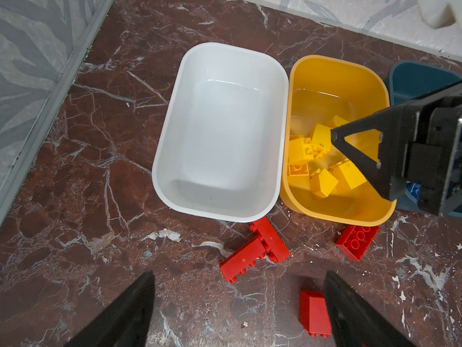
Relative to the red lego located at [354, 241], which way, left or right in the camera view, is the gripper's sideways misalignment?
a. left b. right
a
Suppose someone pokes the red lego located at [354, 241] so it slides right in the picture; does it go away from the centre or toward the centre of the frame?
a. toward the centre b. away from the centre
b
